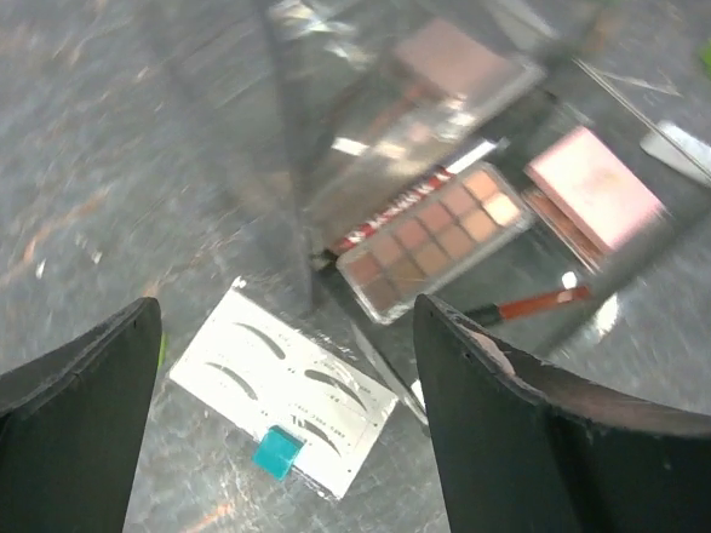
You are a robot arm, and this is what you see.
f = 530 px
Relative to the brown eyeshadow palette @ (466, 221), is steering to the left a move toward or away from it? away from
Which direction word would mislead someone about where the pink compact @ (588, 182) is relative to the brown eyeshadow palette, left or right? left
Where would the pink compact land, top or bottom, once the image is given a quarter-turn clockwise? bottom
